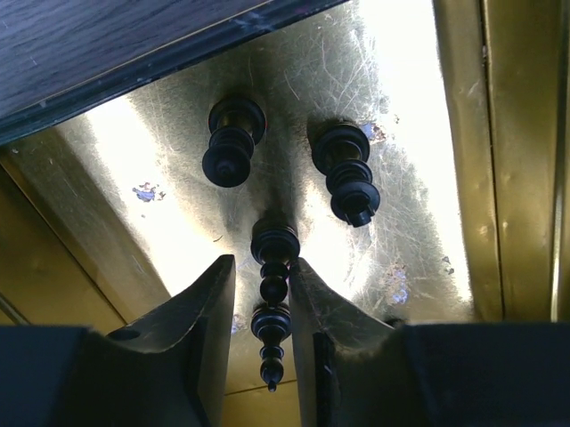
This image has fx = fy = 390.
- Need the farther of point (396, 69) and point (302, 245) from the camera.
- Point (302, 245)
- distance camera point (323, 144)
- 0.126 meters
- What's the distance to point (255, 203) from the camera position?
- 0.148 meters
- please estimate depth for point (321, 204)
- 0.148 meters
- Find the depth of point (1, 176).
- 0.135 meters
